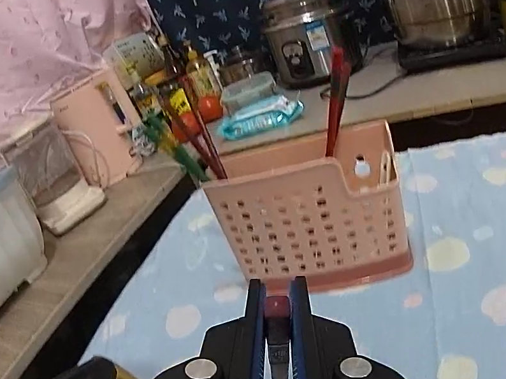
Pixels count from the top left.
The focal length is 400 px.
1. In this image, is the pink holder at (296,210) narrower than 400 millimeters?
yes
